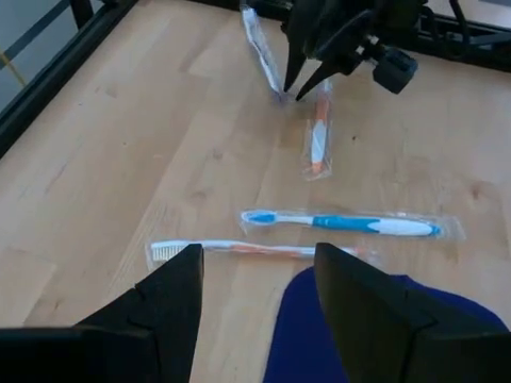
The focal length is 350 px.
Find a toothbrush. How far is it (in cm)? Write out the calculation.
Position in the image: (394, 227)
Edges: (240, 217), (441, 229)
Span in pixels = sqrt((441 - 240)^2 + (229 - 217)^2) = 201 px
Actual span ≈ 18.5 cm
Distance = focal length * actual span / span in pixels = 350 * 18.5 / 201 = 32.2 cm
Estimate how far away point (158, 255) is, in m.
0.290
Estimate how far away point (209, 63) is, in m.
0.428
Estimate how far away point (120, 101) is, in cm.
38.5
